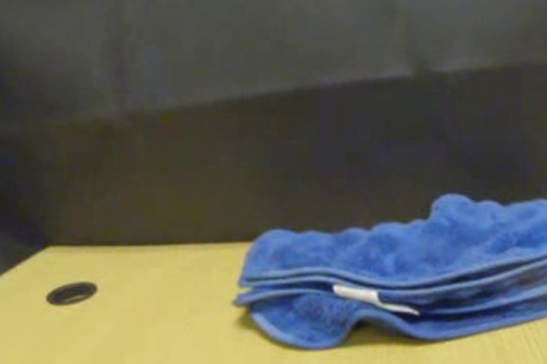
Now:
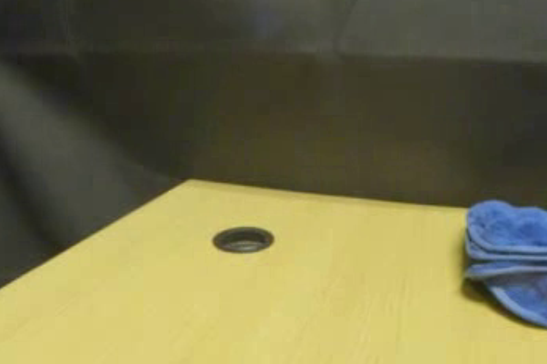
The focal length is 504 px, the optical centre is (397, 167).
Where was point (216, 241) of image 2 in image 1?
[50, 297]
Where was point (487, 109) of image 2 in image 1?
[272, 140]
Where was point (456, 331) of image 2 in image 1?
[218, 359]
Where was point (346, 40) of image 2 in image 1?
[134, 97]
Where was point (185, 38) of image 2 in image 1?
[11, 118]
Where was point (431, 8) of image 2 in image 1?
[200, 54]
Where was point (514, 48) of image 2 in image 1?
[283, 77]
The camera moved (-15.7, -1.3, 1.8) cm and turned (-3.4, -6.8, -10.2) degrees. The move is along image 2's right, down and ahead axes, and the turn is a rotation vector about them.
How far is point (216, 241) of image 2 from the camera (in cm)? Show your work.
Same point in image 1: (50, 297)
Lens distortion: too large to triangulate
Depth by eye ~ 44.9 cm
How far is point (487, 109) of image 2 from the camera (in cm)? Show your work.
Same point in image 1: (272, 140)
Lens distortion: too large to triangulate
Depth by eye ~ 52.4 cm
